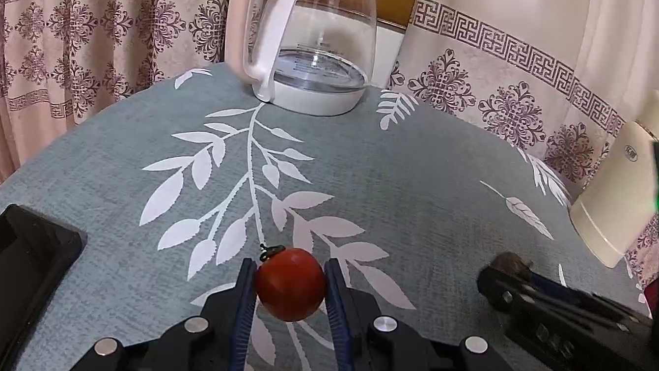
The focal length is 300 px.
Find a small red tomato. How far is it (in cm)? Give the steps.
Location: (289, 282)
Endpoints: (262, 304), (320, 265)
Apparent span = sqrt((320 - 262)^2 + (304 - 265)^2) = 70 px
Physical span ≈ 2.7 cm
Distance = focal length * physical span / apparent span = 300 * 2.7 / 70 = 11.6 cm
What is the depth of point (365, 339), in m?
0.076
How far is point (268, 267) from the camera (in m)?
0.113
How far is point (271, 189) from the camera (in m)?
0.222
